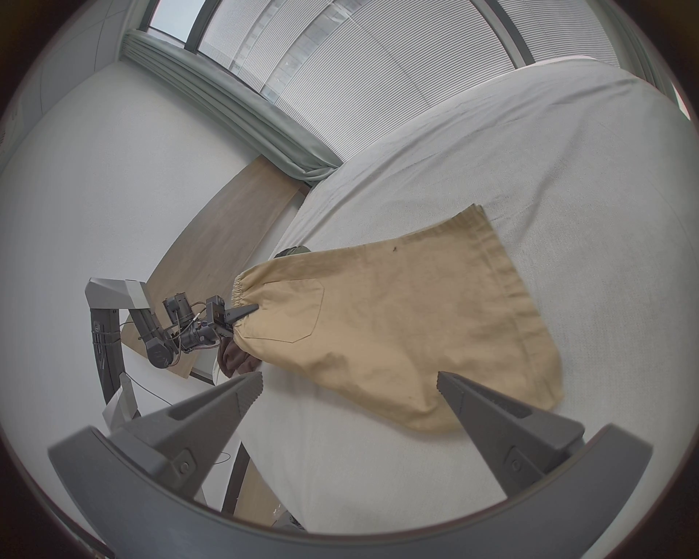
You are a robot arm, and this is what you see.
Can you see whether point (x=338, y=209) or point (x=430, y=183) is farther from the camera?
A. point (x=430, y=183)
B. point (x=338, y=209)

B

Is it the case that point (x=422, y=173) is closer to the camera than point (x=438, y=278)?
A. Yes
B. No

B

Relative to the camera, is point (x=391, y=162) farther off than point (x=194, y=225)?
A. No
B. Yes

A

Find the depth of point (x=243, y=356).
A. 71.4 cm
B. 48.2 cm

B

